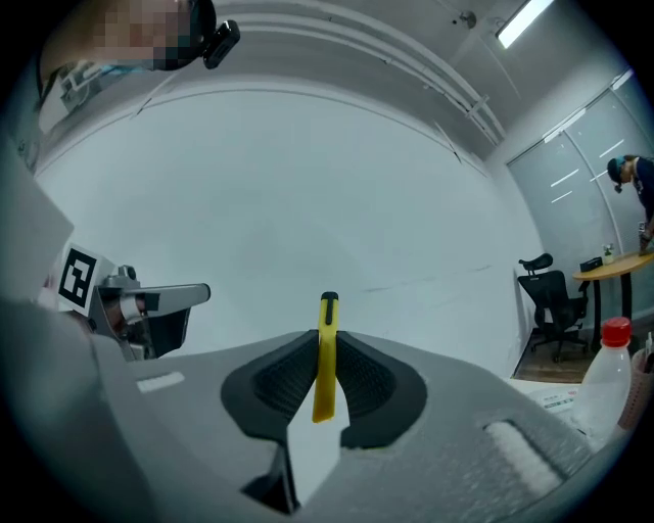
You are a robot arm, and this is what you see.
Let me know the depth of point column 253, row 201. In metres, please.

0.403 m.

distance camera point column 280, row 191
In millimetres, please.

434 mm.

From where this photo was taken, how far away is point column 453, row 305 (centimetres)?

51.9 cm.

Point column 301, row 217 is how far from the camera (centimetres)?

43.1 cm.

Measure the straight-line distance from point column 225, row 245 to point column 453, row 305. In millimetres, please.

826 mm.

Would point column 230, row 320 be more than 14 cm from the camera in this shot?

Yes.

